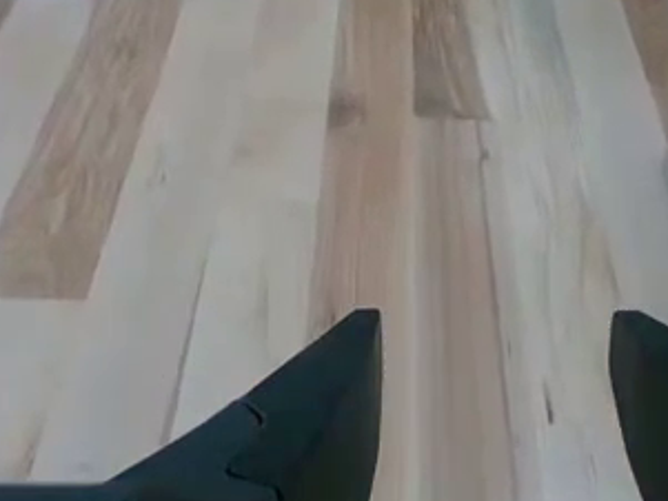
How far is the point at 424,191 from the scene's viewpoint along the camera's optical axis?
0.335 meters

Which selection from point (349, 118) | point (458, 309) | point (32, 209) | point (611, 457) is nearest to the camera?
point (611, 457)

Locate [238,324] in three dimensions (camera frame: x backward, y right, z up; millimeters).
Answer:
(-295, -36, -29)

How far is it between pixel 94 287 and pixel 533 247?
18.6 cm

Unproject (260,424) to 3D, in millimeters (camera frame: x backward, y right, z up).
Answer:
(-71, -7, -17)

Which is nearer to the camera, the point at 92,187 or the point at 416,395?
the point at 416,395

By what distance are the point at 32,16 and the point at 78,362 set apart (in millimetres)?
224

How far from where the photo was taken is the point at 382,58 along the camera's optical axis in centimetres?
39.3

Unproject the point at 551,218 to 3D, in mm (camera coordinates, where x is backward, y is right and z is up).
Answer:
(-325, 101, 15)

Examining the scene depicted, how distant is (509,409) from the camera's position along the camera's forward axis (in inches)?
10.63

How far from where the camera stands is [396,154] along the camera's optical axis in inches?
13.78

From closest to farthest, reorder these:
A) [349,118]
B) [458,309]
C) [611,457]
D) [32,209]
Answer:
[611,457] < [458,309] < [32,209] < [349,118]

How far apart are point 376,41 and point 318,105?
6.3cm

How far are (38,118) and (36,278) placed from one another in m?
0.096

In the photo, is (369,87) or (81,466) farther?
(369,87)

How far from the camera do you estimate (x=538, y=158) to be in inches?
13.66

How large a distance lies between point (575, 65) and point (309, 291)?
20.9 centimetres

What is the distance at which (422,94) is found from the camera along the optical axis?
1.231 ft

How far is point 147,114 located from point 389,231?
0.451 feet

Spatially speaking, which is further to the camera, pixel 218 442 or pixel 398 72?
pixel 398 72

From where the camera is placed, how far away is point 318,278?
0.307 m

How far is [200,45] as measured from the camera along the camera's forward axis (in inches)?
15.68

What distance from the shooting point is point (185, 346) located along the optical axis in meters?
0.289
